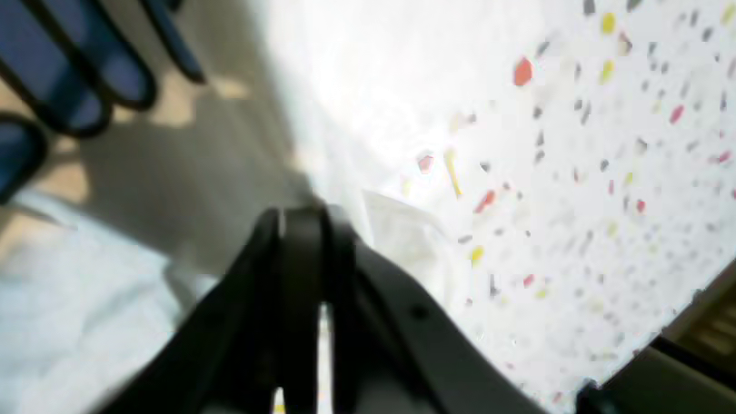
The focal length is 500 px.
**Question:** Which one is closer to the lens, the surface at 722,247 or the surface at 436,260, in this image?
**Answer:** The surface at 436,260.

**Question:** What is the true 3D distance from the surface at 420,111 to the surface at 434,84? In cm, please.
**Answer:** 1.1cm.

**Question:** For the log: distance between the surface at 456,382 and the surface at 722,247? In cm, please.
**Answer:** 54.3cm.

